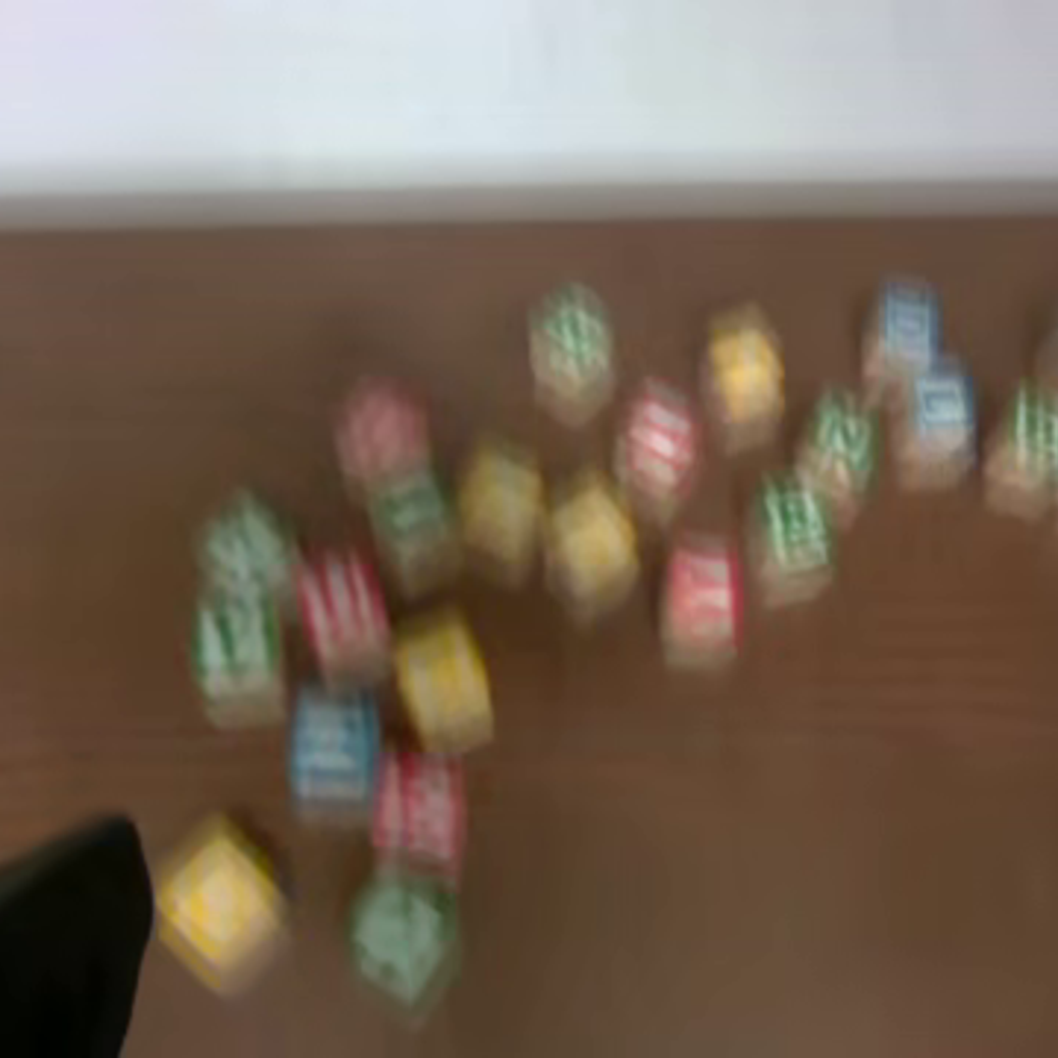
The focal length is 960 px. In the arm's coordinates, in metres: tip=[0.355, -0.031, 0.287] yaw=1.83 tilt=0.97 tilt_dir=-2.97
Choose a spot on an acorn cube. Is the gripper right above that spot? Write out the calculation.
Acorn cube: at (574, 357)
Going straight down, the gripper lands at: (489, 1005)
Offset right in the image ≈ 0.021 m
Offset up in the image ≈ 0.277 m
Image right, in the arm's axes = (cos(yaw), sin(yaw)) = (cos(1.83), sin(1.83)) = (-0.256, 0.967)
Image up, in the arm's axes = (-sin(yaw), cos(yaw)) = (-0.967, -0.256)
Move = offset right · image right + offset up · image up = 0.021 · (-0.256, 0.967) + 0.277 · (-0.967, -0.256) = (-0.273, -0.051) m
Target = tip + move = (0.355, -0.031) + (-0.273, -0.051) = (0.082, -0.082) m
Distance to move = √((-0.273)² + (-0.051)²) = 0.278 m
Lined up (within 0.02 m)? 0.278 ≥ 0.02, so no
